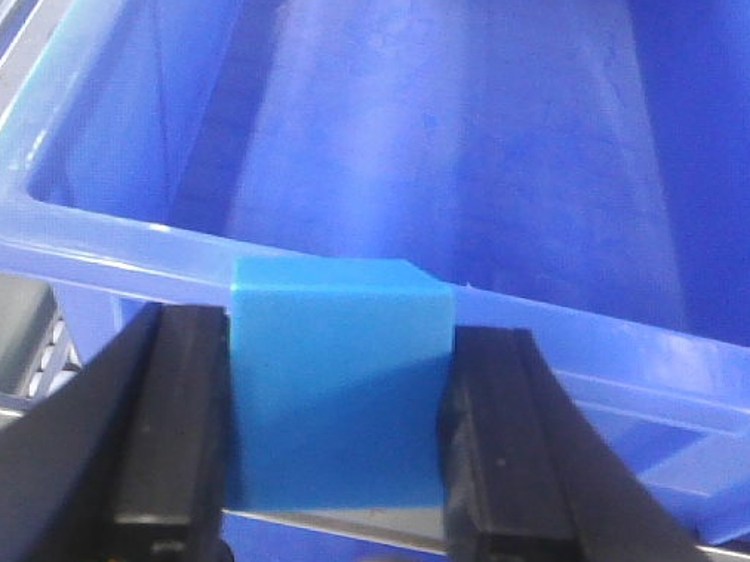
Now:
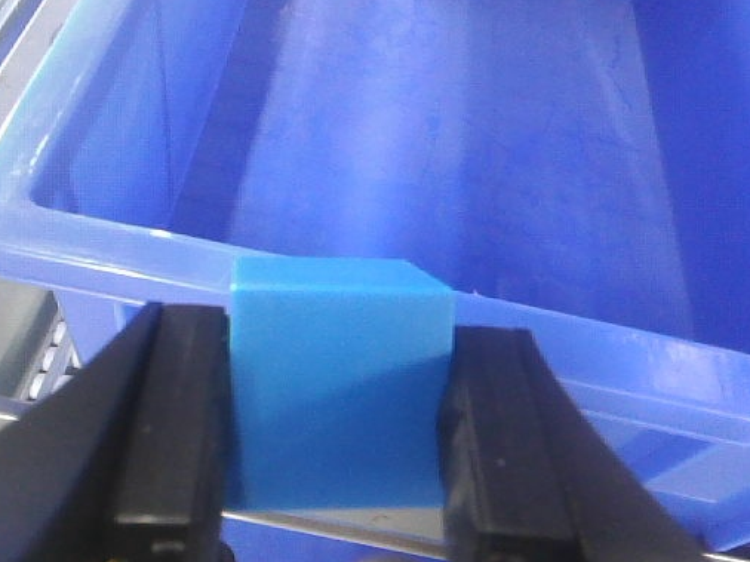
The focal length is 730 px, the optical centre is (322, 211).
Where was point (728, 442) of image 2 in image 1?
[719, 432]
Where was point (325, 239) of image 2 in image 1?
[322, 236]
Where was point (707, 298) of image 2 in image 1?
[702, 294]
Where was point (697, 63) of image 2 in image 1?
[691, 60]
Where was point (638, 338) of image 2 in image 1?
[629, 330]
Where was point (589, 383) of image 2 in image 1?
[579, 373]
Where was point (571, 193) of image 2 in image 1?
[566, 190]
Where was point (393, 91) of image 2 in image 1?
[389, 89]
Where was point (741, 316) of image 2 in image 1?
[735, 311]
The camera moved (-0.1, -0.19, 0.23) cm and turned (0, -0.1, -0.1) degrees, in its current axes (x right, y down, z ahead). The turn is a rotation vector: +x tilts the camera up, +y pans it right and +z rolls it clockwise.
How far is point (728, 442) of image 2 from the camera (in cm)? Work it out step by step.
In image 1: (719, 432)
Lens distortion: small
With the camera's turn undone = (719, 432) rotated by (0, 0.1, 0.1) degrees = (720, 433)
Parallax in y = 433 - 442 = -9 px, too small to triangulate
Depth by eye ≈ 21.5 cm
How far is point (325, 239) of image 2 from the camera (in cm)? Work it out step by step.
In image 1: (322, 236)
Lens distortion: small
With the camera's turn undone = (322, 236) rotated by (0, 0.1, 0.1) degrees = (323, 236)
Parallax in y = 236 - 239 = -3 px, too small to triangulate
Depth by eye ≈ 42.1 cm
